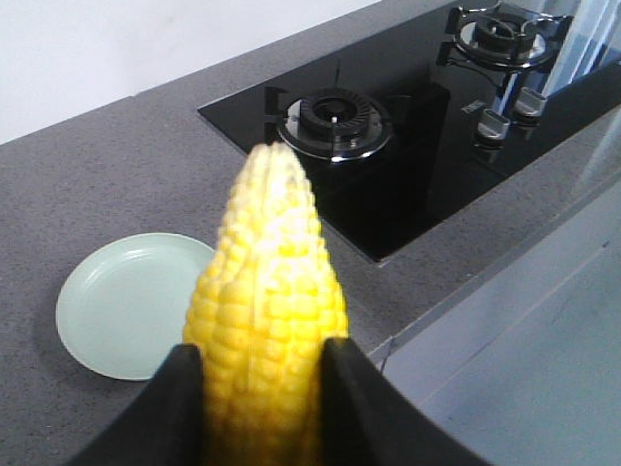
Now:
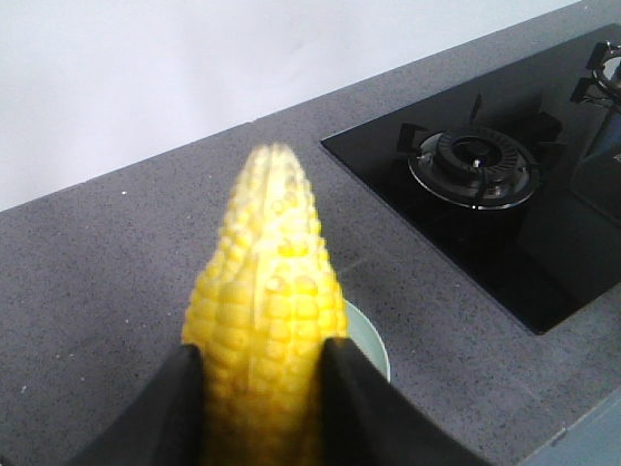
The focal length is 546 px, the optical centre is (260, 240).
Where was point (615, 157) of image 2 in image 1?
[463, 109]
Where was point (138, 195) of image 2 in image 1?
[17, 167]
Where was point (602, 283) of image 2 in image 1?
[438, 215]
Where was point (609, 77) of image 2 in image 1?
[467, 41]
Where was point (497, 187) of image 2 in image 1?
[353, 140]
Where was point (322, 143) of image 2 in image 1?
[199, 111]
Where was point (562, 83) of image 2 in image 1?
[423, 47]
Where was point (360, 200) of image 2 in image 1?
[230, 159]
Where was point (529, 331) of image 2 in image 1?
[369, 260]
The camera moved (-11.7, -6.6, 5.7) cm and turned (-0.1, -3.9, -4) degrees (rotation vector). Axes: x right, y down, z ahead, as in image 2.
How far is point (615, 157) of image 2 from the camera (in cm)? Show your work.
Same point in image 1: (463, 109)
Lens distortion: small
Corrected for the turn = (463, 109) rotated by (0.1, 3.9, 4) degrees = (516, 120)
Shift in x = 516 - 615 = -99 px
Pixels from centre = 516 - 260 = 256 px
Depth = (focal length * move right - pixels from centre * move ahead) / shift = (546 * (-11.7) - 256 * 5.7) / (-99) = (-6388.2 - 1459.2) / (-99) = -7847.4 / (-99) = 79.3 cm
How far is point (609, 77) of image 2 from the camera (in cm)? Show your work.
Same point in image 1: (467, 41)
Lens distortion: small
Corrected for the turn = (467, 41) rotated by (0.1, 3.9, 4) degrees = (525, 51)
Shift in x = 525 - 609 = -84 px
Pixels from centre = 525 - 260 = 265 px
Depth = (focal length * move right - pixels from centre * move ahead) / shift = (546 * (-11.7) - 265 * 5.7) / (-84) = (-6388.2 - 1510.5) / (-84) = -7898.7 / (-84) = 94.0 cm
